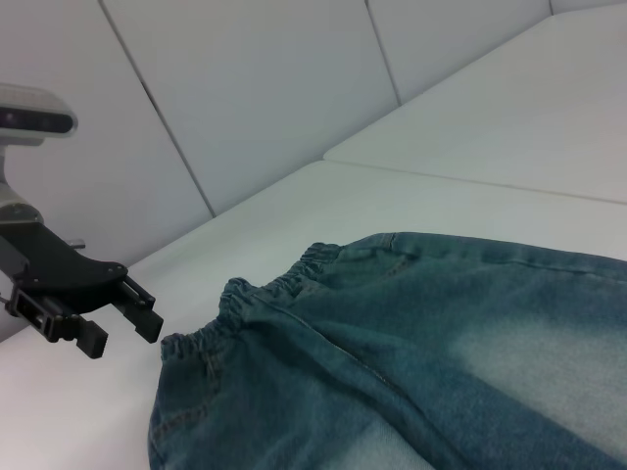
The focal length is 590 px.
Looking through the camera, pixel 111,39 is about 809 mm away.
In this photo, of pixel 409,421 and pixel 572,185, the one closer to the camera is pixel 409,421.
Compared with pixel 391,191, pixel 487,45 is farther from the lens by 382 mm.
Pixel 362,347 is at a depth of 455 mm.
Looking through the camera, pixel 257,117 is about 943 mm away.
